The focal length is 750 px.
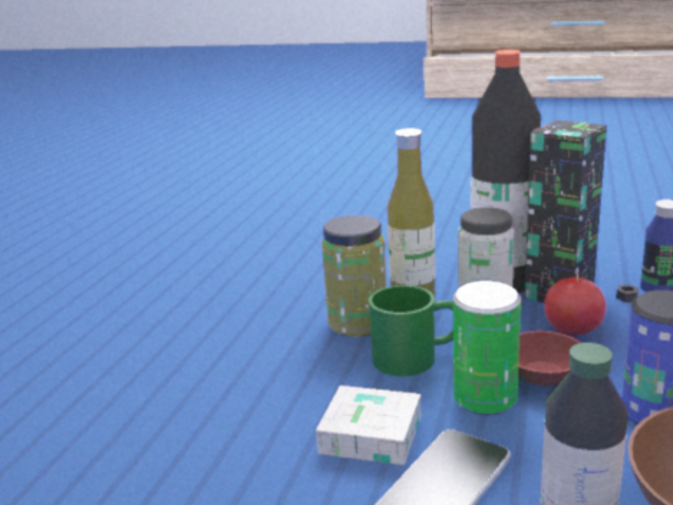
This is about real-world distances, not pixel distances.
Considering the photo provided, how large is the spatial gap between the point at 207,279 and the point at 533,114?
520 mm

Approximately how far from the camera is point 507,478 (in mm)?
662

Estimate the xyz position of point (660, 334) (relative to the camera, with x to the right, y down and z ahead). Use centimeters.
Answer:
(29.4, 7.5, 66.9)

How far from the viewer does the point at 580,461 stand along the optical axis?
0.548 meters

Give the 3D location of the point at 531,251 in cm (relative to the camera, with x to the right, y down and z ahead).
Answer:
(25.1, -0.1, 95.7)

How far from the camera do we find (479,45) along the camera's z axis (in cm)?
224.5

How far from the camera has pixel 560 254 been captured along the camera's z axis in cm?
93.1

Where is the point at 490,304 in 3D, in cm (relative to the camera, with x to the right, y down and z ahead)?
(14.7, 5.0, 71.2)

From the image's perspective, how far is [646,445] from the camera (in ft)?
2.054

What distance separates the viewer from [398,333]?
811 millimetres

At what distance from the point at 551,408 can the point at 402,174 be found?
16.71 inches

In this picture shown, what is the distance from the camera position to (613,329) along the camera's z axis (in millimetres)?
895

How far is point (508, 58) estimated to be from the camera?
2.994 ft

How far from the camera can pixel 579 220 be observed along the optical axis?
35.48 inches
